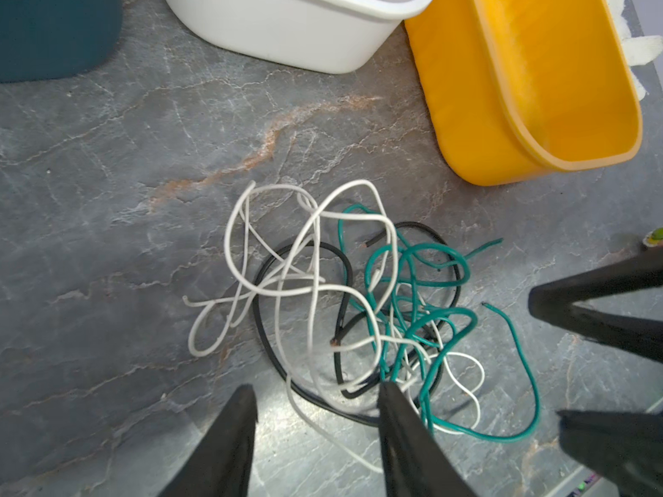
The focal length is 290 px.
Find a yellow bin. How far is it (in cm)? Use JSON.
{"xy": [524, 75], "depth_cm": 28.0}
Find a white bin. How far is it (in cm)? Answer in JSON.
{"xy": [313, 29], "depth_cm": 15.5}
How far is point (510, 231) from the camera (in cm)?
24.6
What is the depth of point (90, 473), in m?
0.126
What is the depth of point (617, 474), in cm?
8.5
